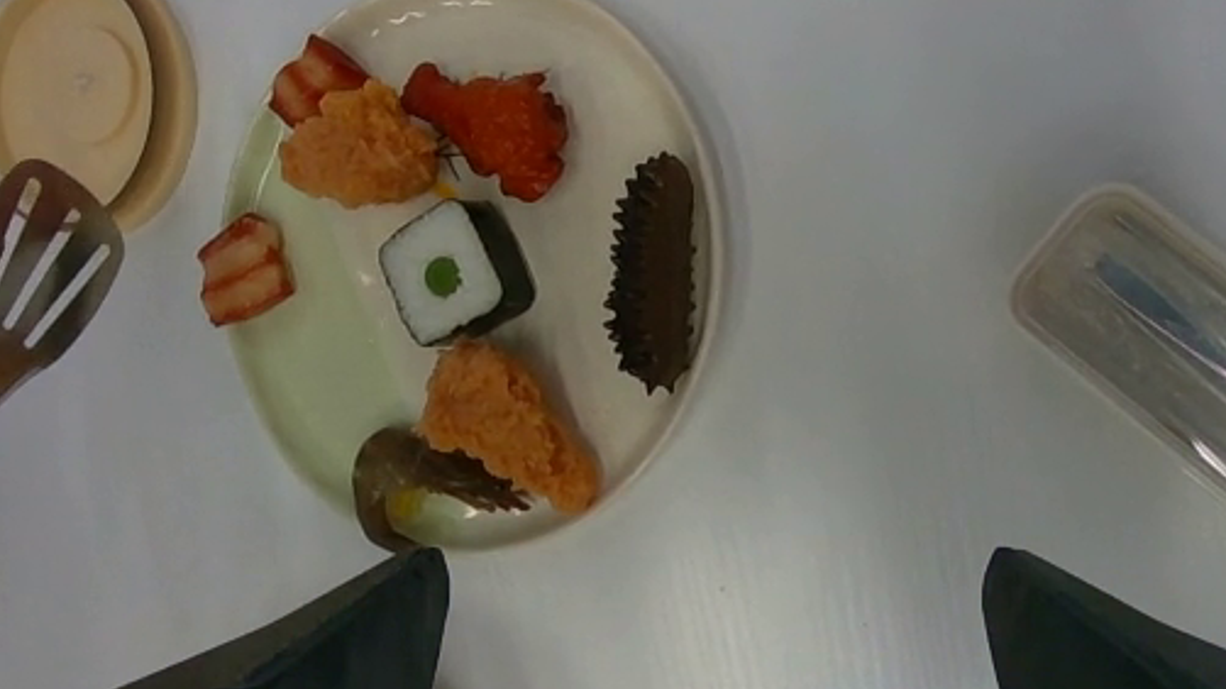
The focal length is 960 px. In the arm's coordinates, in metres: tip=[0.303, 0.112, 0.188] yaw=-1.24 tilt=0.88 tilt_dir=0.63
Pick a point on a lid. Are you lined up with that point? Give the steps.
Lid: at (64, 76)
Where the gripper would land, going straight down: (898, 484)
Gap right in the picture ≈ -0.348 m
Gap up in the picture ≈ 0.167 m
Picture right, in the arm's axes = (cos(yaw), sin(yaw)) = (cos(-1.24), sin(-1.24)) = (0.325, -0.946)
Picture up, in the arm's axes = (-sin(yaw), cos(yaw)) = (0.946, 0.325)
Move = gap right × picture right + gap up × picture up = -0.348 × (0.325, -0.946) + 0.167 × (0.946, 0.325) = (0.045, 0.383) m
Target = tip + move = (0.303, 0.112) + (0.045, 0.383) = (0.348, 0.495) m
Length of the move = √(0.045² + 0.383²) = 0.386 m
Lined up (within 0.02 m)? 0.386 ≥ 0.02, so no
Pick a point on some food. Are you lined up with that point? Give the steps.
Food: at (504, 125)
Where the gripper would land, going straight down: (898, 484)
Gap right in the picture ≈ -0.122 m
Gap up in the picture ≈ 0.118 m
Picture right, in the arm's axes = (cos(yaw), sin(yaw)) = (cos(-1.24), sin(-1.24)) = (0.325, -0.946)
Picture up, in the arm's axes = (-sin(yaw), cos(yaw)) = (0.946, 0.325)
Move = gap right × picture right + gap up × picture up = -0.122 × (0.325, -0.946) + 0.118 × (0.946, 0.325) = (0.072, 0.154) m
Target = tip + move = (0.303, 0.112) + (0.072, 0.154) = (0.375, 0.266) m
Length of the move = √(0.072² + 0.154²) = 0.170 m
Lined up (within 0.02 m)? 0.170 ≥ 0.02, so no
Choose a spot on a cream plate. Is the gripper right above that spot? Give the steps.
Cream plate: at (335, 370)
Where the gripper would land, going straight down: (898, 484)
Gap right in the picture ≈ -0.217 m
Gap up in the picture ≈ 0.041 m
Picture right, in the arm's axes = (cos(yaw), sin(yaw)) = (cos(-1.24), sin(-1.24)) = (0.325, -0.946)
Picture up, in the arm's axes = (-sin(yaw), cos(yaw)) = (0.946, 0.325)
Move = gap right × picture right + gap up × picture up = -0.217 × (0.325, -0.946) + 0.041 × (0.946, 0.325) = (-0.032, 0.219) m
Target = tip + move = (0.303, 0.112) + (-0.032, 0.219) = (0.271, 0.331) m
Length of the move = √((-0.032)² + 0.219²) = 0.221 m
Lined up (within 0.02 m)? 0.221 ≥ 0.02, so no
